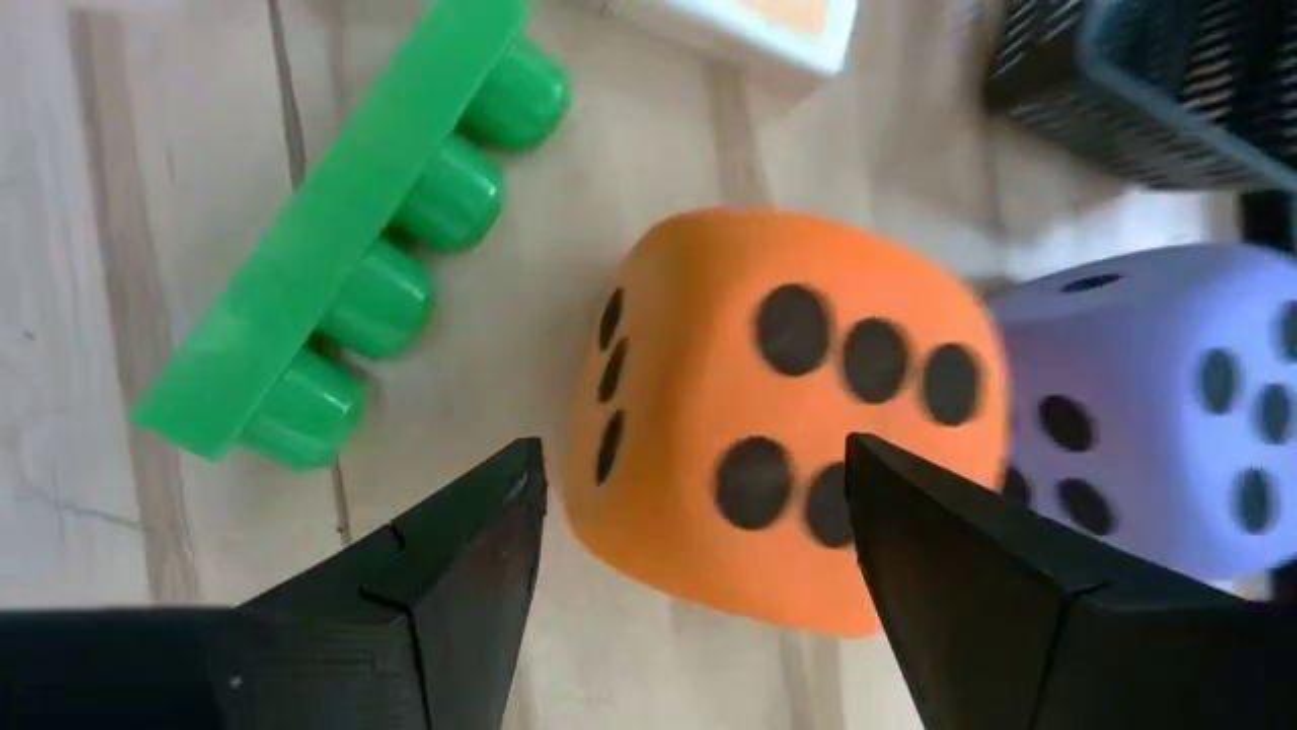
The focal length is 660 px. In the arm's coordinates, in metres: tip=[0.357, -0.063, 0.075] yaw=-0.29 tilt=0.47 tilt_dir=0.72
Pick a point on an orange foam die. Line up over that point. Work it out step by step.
Orange foam die: at (781, 424)
Spot straight below the gripper: (691, 463)
Error right in the image ≈ 0.017 m
Error up in the image ≈ 0.007 m
Image right, in the arm's axes = (cos(yaw), sin(yaw)) = (cos(-0.29), sin(-0.29)) = (0.958, -0.286)
Image up, in the arm's axes = (-sin(yaw), cos(yaw)) = (0.286, 0.958)
Move = error right × image right + error up × image up = 0.017 × (0.958, -0.286) + 0.007 × (0.286, 0.958) = (0.018, 0.002) m
Target = tip + move = (0.357, -0.063) + (0.018, 0.002) = (0.375, -0.061) m
Length of the move = √(0.018² + 0.002²) = 0.018 m
Lined up before the move (within 0.02 m)? 0.018 < 0.02, so yes
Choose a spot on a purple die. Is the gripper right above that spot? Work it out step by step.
Purple die: at (1174, 406)
Spot straight below the gripper: (691, 463)
Error right in the image ≈ 0.119 m
Error up in the image ≈ 0.010 m
Image right, in the arm's axes = (cos(yaw), sin(yaw)) = (cos(-0.29), sin(-0.29)) = (0.958, -0.286)
Image up, in the arm's axes = (-sin(yaw), cos(yaw)) = (0.286, 0.958)
Move = error right × image right + error up × image up = 0.119 × (0.958, -0.286) + 0.010 × (0.286, 0.958) = (0.117, -0.024) m
Target = tip + move = (0.357, -0.063) + (0.117, -0.024) = (0.474, -0.087) m
Length of the move = √(0.117² + (-0.024)²) = 0.119 m
Lined up (within 0.02 m)? 0.119 ≥ 0.02, so no
